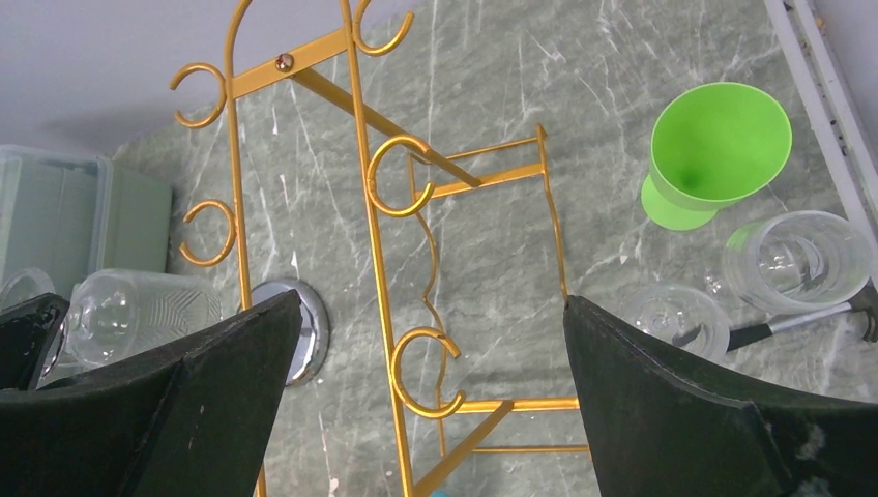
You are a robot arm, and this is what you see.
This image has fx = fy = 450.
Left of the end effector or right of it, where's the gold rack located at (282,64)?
Left
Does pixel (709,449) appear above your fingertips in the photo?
No
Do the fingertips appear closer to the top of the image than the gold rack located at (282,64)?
No
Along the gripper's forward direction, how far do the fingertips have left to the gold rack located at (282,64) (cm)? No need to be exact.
13 centimetres
